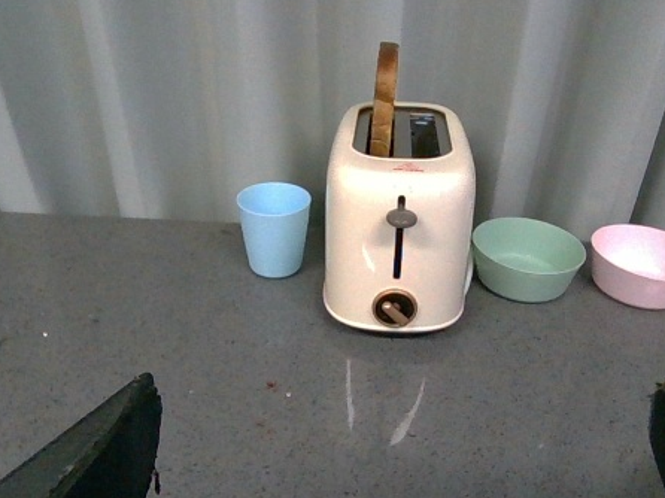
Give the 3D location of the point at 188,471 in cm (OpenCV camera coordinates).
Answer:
(-10.3, 16.0, 42.3)

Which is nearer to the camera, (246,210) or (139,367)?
(139,367)

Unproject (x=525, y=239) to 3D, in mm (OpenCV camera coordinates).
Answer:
(228, -11, 695)

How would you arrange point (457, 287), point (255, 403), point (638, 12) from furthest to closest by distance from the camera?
point (638, 12) > point (457, 287) > point (255, 403)

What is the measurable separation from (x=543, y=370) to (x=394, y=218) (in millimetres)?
201

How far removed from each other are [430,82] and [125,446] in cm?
65.0

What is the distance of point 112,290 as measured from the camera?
62.7 centimetres

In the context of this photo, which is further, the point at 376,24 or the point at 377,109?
the point at 376,24

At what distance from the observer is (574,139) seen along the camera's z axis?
26.67 inches

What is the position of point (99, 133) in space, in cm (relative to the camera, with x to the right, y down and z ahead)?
(-28.3, -14.0, 73.4)

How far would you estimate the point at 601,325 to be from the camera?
22.87 inches

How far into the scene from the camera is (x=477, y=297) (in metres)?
0.620

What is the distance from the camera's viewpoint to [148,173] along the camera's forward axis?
0.739 meters

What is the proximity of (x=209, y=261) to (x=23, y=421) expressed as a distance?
0.871ft

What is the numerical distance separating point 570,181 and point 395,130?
0.796 feet

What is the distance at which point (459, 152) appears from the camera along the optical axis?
0.524 metres

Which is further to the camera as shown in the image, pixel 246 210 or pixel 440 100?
pixel 440 100

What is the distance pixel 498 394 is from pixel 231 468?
0.227 m

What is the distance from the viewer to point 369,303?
0.530m

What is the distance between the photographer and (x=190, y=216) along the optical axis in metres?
0.782

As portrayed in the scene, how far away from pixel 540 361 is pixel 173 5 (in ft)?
1.719

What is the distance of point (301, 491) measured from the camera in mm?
408

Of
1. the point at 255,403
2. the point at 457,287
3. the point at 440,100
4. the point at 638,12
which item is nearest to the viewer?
the point at 255,403
